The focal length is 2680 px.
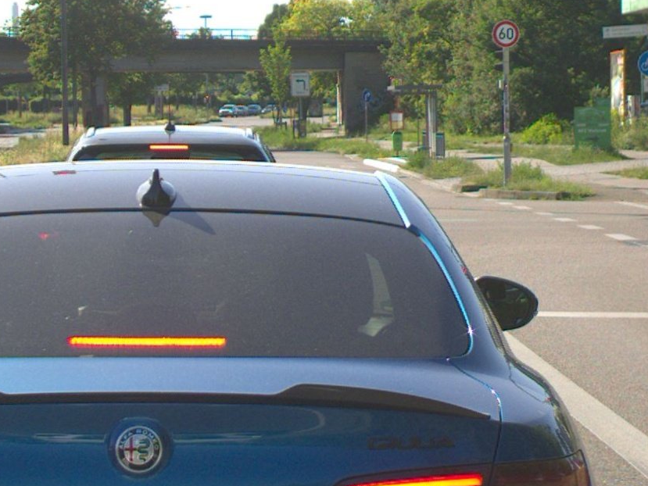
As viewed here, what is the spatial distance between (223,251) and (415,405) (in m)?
0.47

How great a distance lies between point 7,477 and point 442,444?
75 centimetres

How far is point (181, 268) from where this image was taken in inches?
201

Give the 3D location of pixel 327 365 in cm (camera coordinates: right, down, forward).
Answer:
(1, 22, 485)

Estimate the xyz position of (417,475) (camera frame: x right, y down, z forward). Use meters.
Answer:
(0.16, 0.39, 4.58)

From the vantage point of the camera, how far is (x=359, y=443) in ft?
15.1

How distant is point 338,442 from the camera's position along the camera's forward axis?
15.1ft

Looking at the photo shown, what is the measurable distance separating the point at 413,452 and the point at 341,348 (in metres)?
0.53

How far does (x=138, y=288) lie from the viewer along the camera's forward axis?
4718 mm

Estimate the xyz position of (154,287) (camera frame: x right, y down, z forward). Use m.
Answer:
(-0.29, 0.08, 4.65)

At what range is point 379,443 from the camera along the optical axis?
4600mm

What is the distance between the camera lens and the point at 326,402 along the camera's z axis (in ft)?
15.6

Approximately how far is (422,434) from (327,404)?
9.0 inches

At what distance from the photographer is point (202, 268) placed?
16.7 feet

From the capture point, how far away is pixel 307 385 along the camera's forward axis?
488 cm

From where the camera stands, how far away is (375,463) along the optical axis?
461cm

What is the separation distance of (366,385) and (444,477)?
0.29 metres
